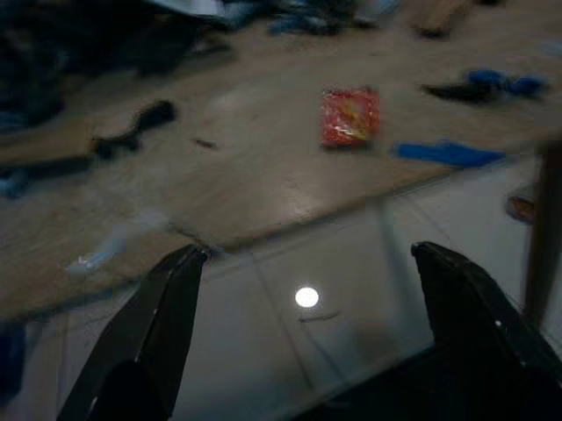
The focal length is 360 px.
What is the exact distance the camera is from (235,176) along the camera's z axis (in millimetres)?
260

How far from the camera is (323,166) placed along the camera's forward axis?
0.840 feet

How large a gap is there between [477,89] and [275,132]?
0.547ft

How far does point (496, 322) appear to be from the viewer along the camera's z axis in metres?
0.07

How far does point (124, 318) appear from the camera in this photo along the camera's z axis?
0.246 feet

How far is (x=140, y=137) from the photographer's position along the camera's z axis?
0.31 meters

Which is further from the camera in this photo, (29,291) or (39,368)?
(39,368)

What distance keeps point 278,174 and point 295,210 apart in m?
0.04

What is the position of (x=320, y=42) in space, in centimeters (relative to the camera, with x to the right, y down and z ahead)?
(4.1, -19.2, 41.0)

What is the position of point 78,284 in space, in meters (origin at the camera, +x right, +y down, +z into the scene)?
(-0.121, 0.044, 0.210)

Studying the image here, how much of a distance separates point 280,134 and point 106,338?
0.769ft

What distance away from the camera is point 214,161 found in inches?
10.78

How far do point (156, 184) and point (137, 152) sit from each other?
0.167ft

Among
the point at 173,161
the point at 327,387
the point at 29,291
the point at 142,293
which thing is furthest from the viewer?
the point at 327,387

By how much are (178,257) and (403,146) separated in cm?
20.6

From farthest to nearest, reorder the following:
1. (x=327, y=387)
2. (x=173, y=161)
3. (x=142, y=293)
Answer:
(x=327, y=387)
(x=173, y=161)
(x=142, y=293)

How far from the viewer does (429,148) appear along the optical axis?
25.4cm

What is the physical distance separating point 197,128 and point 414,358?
79.6cm

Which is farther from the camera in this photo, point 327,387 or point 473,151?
point 327,387

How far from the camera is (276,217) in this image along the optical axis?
22.8 cm

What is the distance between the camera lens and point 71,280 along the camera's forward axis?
0.701ft

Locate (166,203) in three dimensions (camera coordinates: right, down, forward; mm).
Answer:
(-81, -4, 248)

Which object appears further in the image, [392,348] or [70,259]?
[392,348]
